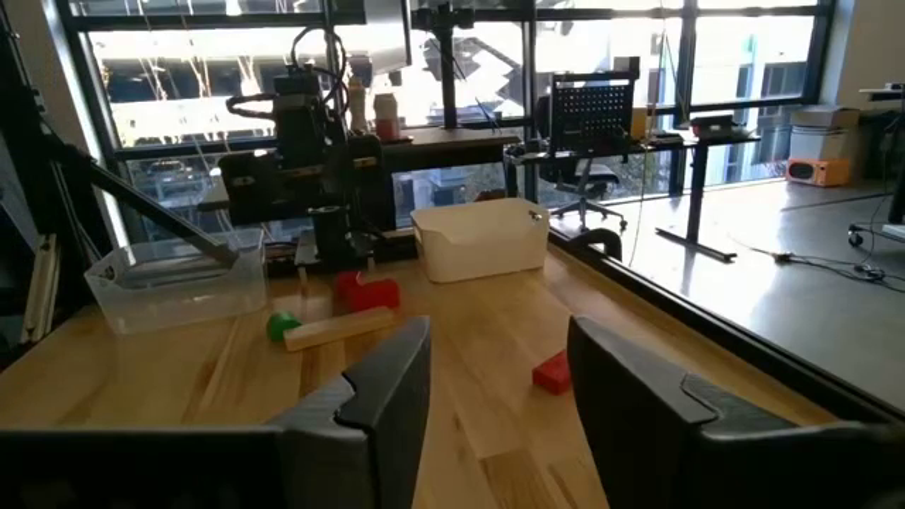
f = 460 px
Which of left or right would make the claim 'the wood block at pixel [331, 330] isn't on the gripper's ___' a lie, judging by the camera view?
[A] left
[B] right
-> A
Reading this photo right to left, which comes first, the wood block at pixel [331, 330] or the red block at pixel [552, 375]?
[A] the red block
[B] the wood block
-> A
